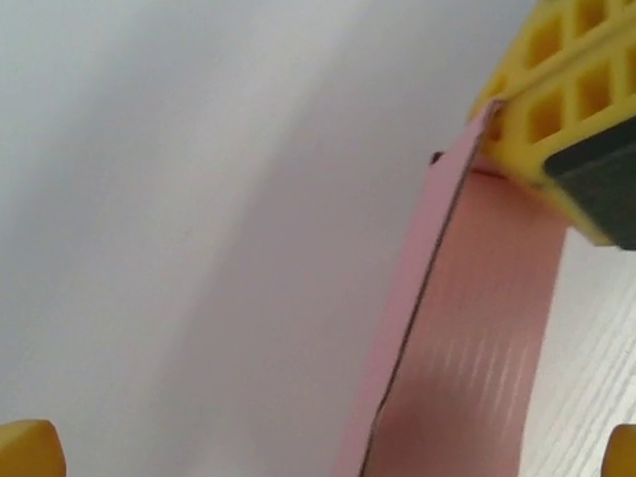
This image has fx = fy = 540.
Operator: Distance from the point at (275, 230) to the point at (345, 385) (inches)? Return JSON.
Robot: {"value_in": 3.2}
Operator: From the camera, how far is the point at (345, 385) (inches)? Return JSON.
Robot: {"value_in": 9.7}
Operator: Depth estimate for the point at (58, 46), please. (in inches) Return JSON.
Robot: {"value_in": 11.9}
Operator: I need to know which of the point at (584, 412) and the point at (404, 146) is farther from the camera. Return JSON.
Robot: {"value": "point at (404, 146)"}
